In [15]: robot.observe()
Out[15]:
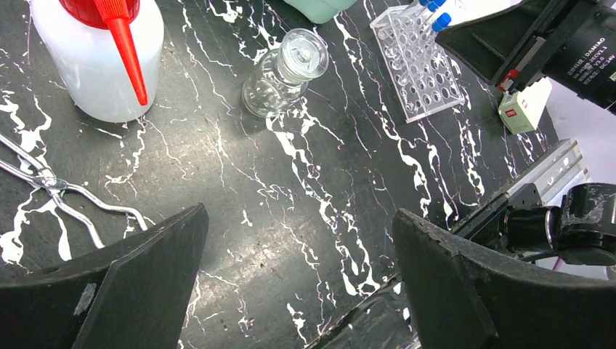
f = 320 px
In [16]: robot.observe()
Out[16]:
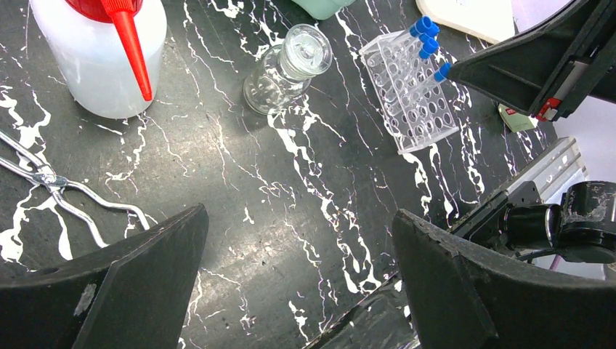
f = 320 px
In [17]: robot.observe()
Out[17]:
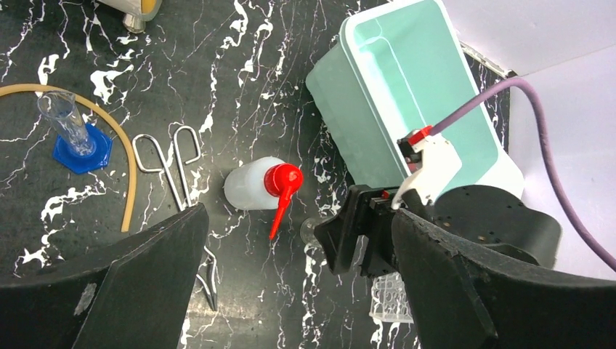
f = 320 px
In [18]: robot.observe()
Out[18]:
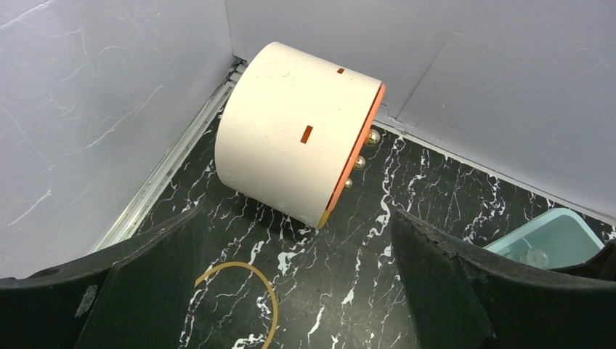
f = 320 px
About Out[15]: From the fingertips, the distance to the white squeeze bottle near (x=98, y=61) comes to 0.13 m.
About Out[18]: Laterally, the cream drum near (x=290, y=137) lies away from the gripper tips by 0.01 m left.
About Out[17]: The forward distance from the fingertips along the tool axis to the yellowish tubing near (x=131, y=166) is 0.16 m.
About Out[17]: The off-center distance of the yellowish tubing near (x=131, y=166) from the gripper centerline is 0.20 m left.
